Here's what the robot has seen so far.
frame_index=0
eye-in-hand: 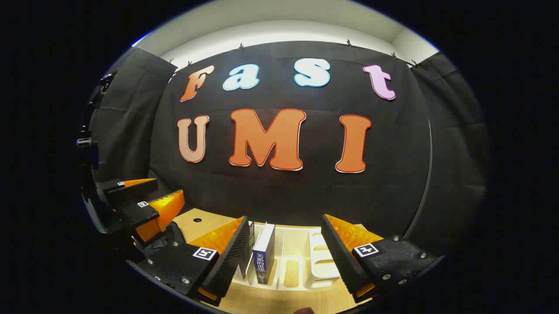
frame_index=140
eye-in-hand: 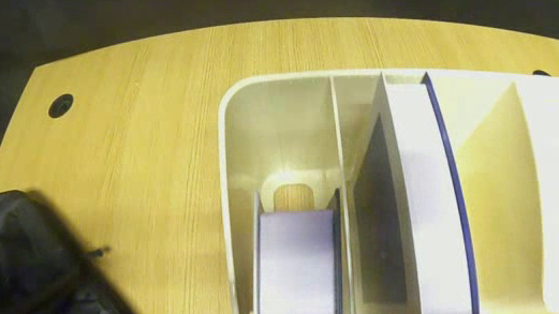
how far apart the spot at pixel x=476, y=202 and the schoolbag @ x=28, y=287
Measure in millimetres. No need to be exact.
536
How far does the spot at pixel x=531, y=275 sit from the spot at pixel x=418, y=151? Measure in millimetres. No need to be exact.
179
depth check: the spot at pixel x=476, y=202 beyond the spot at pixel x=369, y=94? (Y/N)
Y
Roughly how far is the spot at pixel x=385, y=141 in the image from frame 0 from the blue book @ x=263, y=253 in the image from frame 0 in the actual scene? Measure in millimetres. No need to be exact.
707
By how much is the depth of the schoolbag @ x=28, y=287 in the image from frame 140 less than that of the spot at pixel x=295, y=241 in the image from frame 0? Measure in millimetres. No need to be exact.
108
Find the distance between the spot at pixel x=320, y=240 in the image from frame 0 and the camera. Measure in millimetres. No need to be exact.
342
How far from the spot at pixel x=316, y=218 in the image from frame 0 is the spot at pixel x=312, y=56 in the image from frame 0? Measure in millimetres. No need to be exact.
1003
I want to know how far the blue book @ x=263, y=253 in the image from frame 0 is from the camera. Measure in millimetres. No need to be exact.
228
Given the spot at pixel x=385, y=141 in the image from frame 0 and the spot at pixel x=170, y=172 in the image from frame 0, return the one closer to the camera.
spot at pixel x=385, y=141 in the image from frame 0
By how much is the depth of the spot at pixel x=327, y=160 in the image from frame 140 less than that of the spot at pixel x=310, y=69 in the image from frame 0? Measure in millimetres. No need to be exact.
183
